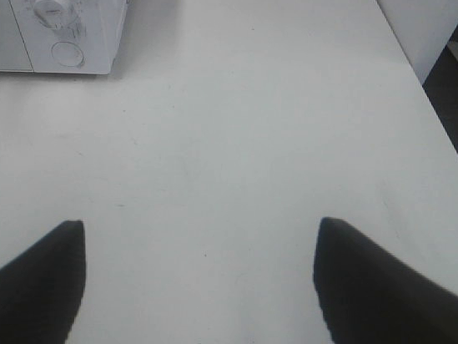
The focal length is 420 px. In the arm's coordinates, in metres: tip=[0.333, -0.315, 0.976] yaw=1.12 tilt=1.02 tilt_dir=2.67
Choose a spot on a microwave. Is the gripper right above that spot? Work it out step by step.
Microwave: pixel (27, 14)
Going straight down, the gripper lands: below the image
Error right in the image ≈ -0.172 m
Error up in the image ≈ 0.335 m
Image right, in the arm's axes = (cos(yaw), sin(yaw)) = (cos(1.12), sin(1.12)) = (0.436, 0.900)
Image up, in the arm's axes = (-sin(yaw), cos(yaw)) = (-0.900, 0.436)
Move = error right × image right + error up × image up = -0.172 × (0.436, 0.900) + 0.335 × (-0.900, 0.436) = (-0.376, -0.009) m
Target = tip + move = (0.333, -0.315) + (-0.376, -0.009) = (-0.043, -0.324) m
Distance to move = √((-0.376)² + (-0.009)²) = 0.376 m
Lined up (within 0.02 m)? 0.376 ≥ 0.02, so no
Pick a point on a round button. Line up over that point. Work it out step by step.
Round button: pixel (66, 53)
Going straight down, the gripper lands: below the image
Error right in the image ≈ -0.141 m
Error up in the image ≈ 0.331 m
Image right, in the arm's axes = (cos(yaw), sin(yaw)) = (cos(1.12), sin(1.12)) = (0.436, 0.900)
Image up, in the arm's axes = (-sin(yaw), cos(yaw)) = (-0.900, 0.436)
Move = error right × image right + error up × image up = -0.141 × (0.436, 0.900) + 0.331 × (-0.900, 0.436) = (-0.359, 0.017) m
Target = tip + move = (0.333, -0.315) + (-0.359, 0.017) = (-0.026, -0.298) m
Distance to move = √((-0.359)² + 0.017²) = 0.359 m
Lined up to begin with (within 0.02 m)? 0.359 ≥ 0.02, so no
